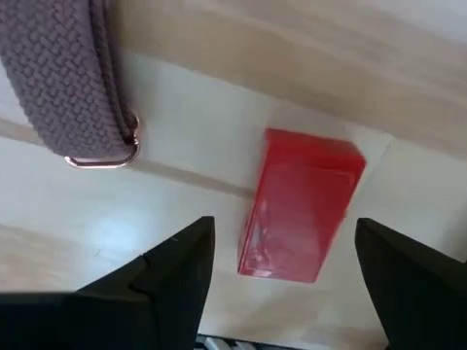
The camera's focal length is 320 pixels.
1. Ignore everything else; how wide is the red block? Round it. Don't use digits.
three centimetres
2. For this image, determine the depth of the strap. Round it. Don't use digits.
eight centimetres
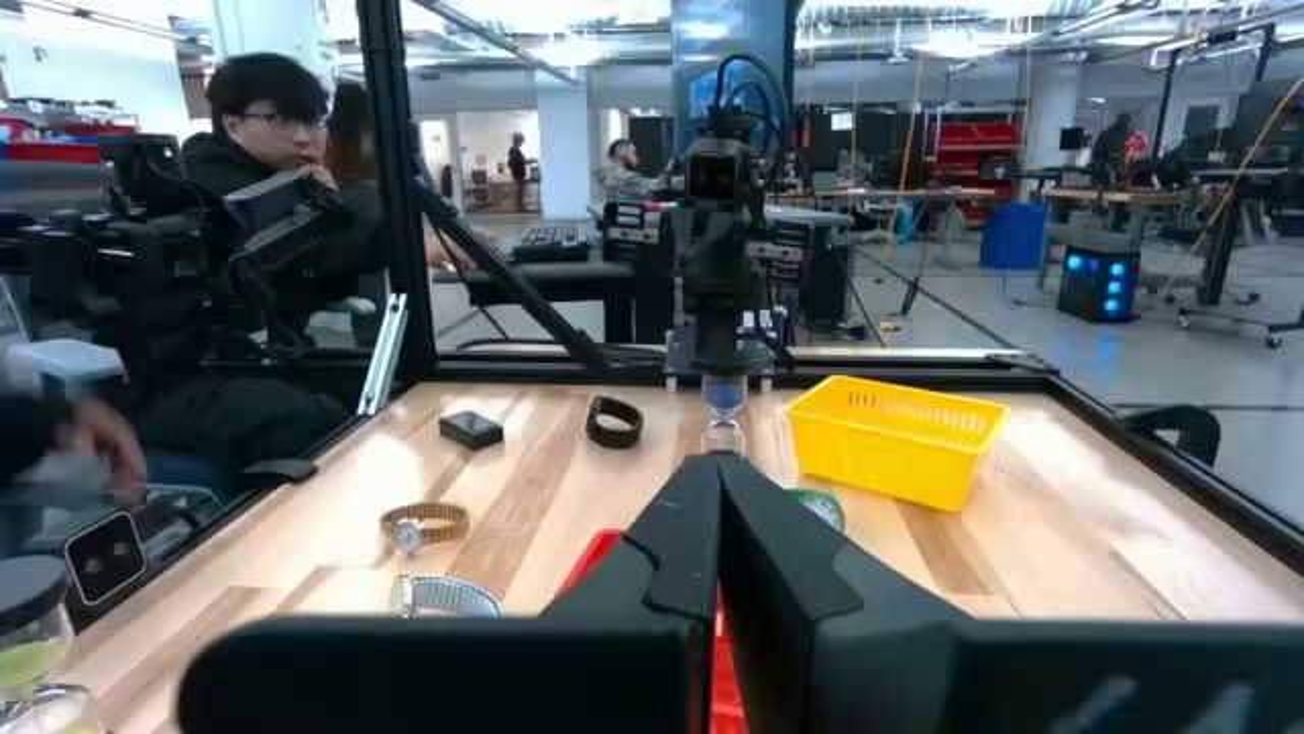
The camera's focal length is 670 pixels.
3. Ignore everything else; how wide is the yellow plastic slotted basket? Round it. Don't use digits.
fourteen centimetres
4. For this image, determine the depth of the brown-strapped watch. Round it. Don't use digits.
forty-four centimetres
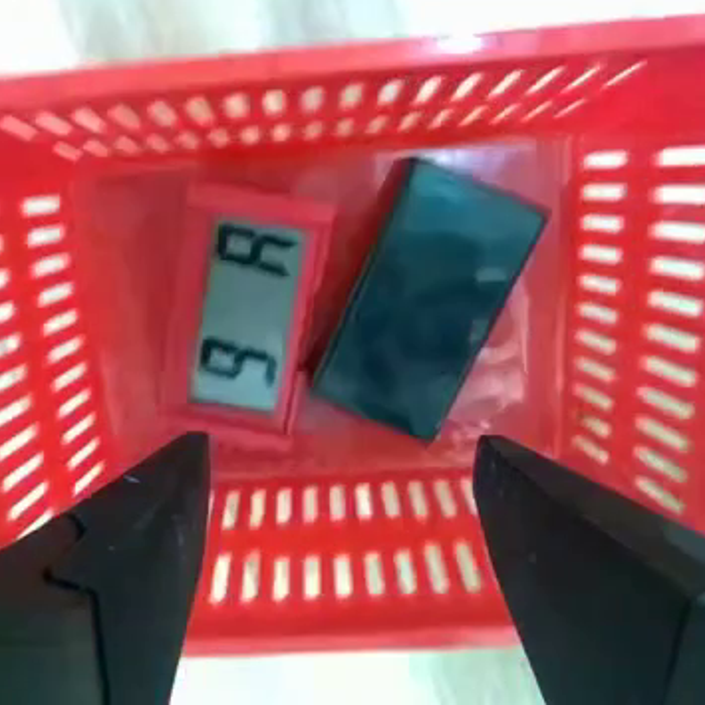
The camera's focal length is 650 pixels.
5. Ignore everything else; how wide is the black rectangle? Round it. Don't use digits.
three centimetres
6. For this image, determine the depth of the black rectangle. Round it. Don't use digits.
fifteen centimetres
